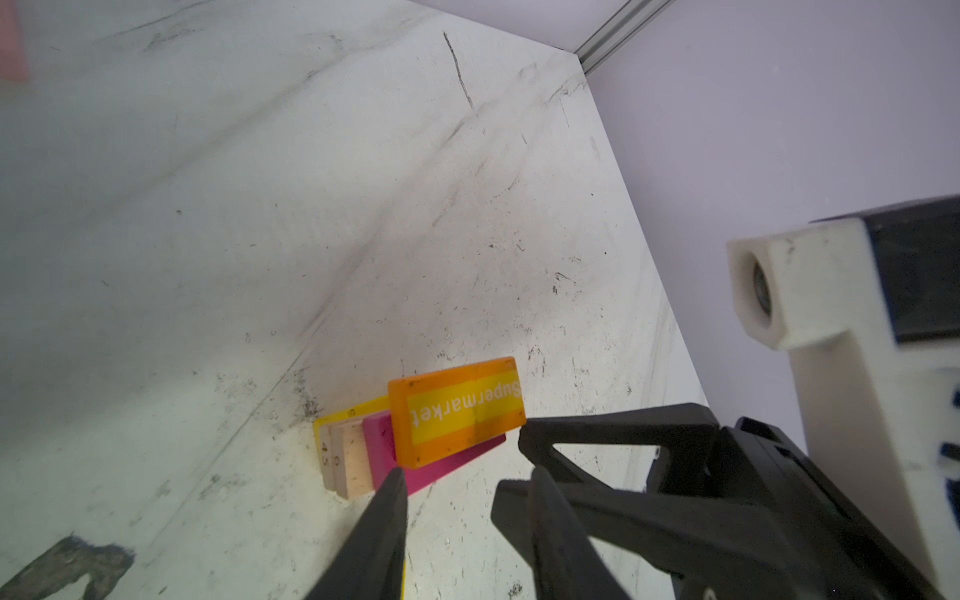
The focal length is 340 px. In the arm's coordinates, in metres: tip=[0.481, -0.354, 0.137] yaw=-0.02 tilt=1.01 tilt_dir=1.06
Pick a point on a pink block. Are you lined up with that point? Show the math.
Pink block: pixel (378, 426)
Going straight down, the gripper lands at: (338, 467)
Offset right in the image ~ -0.010 m, ignoring height (the point only appears right of the landing spot because of the viewpoint)
Offset up in the image ~ 0.017 m
Image right, in the arm's axes = (cos(yaw), sin(yaw)) = (cos(-0.02), sin(-0.02)) = (1.000, -0.020)
Image up, in the arm's axes = (-sin(yaw), cos(yaw)) = (0.020, 1.000)
Move = offset right * image right + offset up * image up = -0.010 * (1.000, -0.020) + 0.017 * (0.020, 1.000) = (-0.010, 0.017) m
Goal = tip + move = (0.481, -0.354) + (-0.010, 0.017) = (0.471, -0.337) m
Length of the move = sqrt((-0.010)**2 + 0.017**2) = 0.01972 m
Lined up (within 0.02 m)? 0.01972 < 0.02, so yes
